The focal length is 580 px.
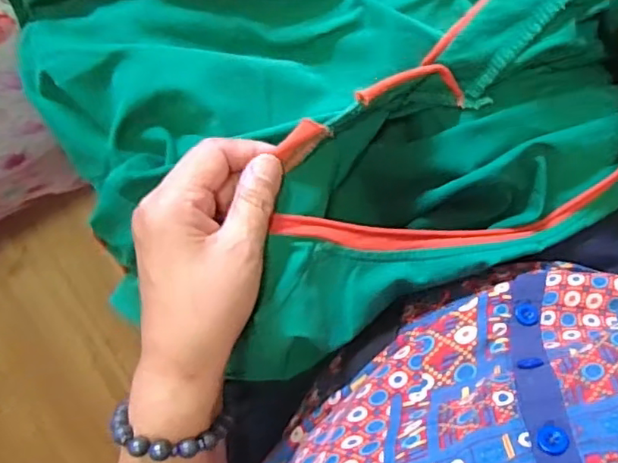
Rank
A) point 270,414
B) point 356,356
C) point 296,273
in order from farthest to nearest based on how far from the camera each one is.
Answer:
point 270,414
point 356,356
point 296,273

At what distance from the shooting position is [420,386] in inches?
11.49

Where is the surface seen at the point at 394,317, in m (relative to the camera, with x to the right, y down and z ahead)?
(0.057, 0.056, 0.366)

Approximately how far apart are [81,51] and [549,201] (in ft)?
0.949

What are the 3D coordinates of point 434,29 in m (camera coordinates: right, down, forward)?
(0.077, -0.119, 0.347)

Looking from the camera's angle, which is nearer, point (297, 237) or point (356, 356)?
point (297, 237)

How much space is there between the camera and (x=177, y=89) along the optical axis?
348 mm

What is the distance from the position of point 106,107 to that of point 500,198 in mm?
240

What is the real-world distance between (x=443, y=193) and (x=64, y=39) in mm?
239

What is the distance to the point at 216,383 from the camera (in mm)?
303

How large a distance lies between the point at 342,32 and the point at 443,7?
63 millimetres

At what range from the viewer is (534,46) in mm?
316

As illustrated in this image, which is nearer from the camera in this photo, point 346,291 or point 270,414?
point 346,291

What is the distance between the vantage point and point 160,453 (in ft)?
0.966

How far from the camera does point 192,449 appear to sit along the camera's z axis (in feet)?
0.994

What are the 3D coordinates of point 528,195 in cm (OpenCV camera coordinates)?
(14.2, -2.3, 35.6)

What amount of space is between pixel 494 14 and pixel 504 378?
199 mm

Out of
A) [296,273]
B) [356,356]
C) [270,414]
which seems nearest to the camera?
[296,273]

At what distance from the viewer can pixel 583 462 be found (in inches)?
8.18

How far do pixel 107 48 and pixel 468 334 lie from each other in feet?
0.842

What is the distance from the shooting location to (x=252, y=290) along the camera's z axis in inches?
11.98

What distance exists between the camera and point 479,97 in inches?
13.19
